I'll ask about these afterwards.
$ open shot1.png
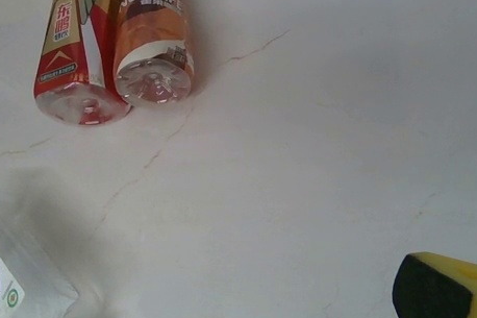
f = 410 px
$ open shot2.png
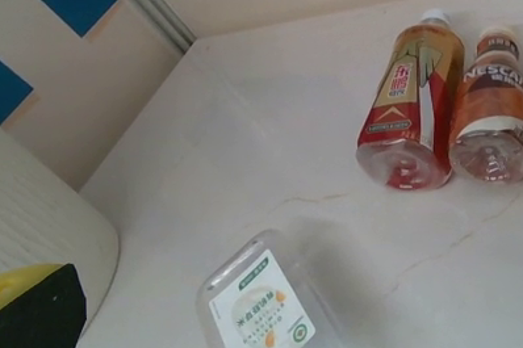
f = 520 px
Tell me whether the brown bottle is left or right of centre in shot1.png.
left
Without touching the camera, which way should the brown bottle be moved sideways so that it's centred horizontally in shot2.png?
left
